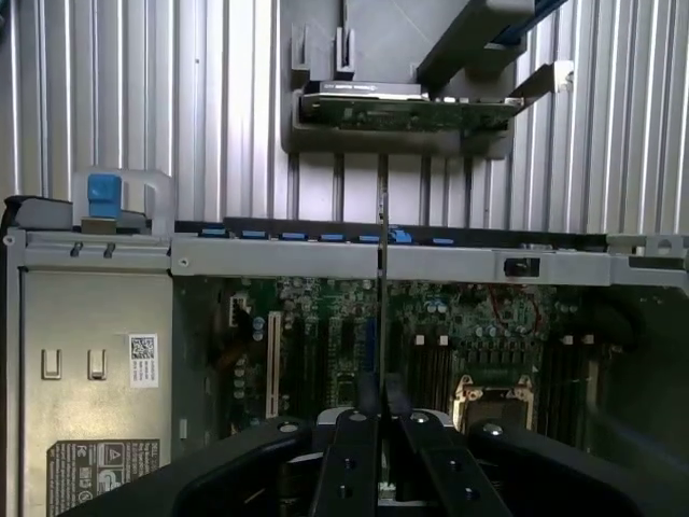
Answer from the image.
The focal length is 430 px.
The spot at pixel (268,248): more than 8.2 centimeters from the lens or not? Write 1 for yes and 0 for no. 1
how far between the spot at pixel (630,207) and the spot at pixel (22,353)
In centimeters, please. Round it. Around 49 centimeters.
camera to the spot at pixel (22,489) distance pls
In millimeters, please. Looks like 195 millimeters.
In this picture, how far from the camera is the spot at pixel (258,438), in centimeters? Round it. I'd say 10 centimeters.
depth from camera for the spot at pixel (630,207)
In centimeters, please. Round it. Close to 41 centimeters.
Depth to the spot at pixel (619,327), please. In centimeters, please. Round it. Maybe 36 centimeters.
